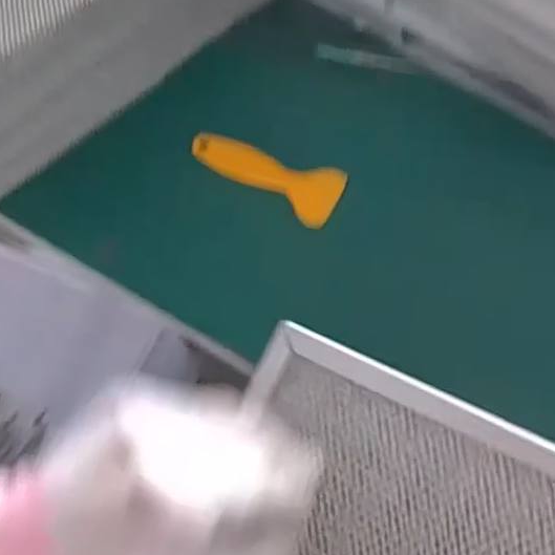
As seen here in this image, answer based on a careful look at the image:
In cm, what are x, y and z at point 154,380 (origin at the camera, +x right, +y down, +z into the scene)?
(-18.8, 15.9, 96.7)

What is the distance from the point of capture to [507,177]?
47.5 cm

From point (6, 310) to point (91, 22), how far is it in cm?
58.1

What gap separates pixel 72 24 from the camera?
509 millimetres

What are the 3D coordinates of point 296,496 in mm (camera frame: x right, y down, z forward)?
(8, 88, 246)

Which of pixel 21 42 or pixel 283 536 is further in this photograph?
pixel 21 42

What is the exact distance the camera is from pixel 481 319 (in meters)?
0.478

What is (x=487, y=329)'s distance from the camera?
1.561ft

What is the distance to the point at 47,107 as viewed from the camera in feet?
1.715

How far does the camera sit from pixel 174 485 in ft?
0.698

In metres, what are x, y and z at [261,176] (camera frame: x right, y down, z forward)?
(-0.012, -0.081, 0.494)

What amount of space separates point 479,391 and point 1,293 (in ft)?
2.488

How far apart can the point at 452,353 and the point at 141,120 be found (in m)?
0.325

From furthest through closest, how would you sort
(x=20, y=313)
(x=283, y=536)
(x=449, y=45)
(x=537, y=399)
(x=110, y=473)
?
(x=20, y=313)
(x=449, y=45)
(x=537, y=399)
(x=283, y=536)
(x=110, y=473)

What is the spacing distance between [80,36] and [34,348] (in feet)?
2.014

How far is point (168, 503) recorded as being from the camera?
211mm

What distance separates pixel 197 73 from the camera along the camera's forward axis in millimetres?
537

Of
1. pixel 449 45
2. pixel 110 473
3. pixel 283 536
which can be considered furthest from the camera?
pixel 449 45

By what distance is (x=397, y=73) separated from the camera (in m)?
0.516

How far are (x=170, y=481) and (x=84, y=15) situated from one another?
1.414 feet

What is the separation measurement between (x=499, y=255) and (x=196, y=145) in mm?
262

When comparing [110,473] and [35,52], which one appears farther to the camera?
[35,52]

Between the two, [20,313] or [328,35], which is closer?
[328,35]
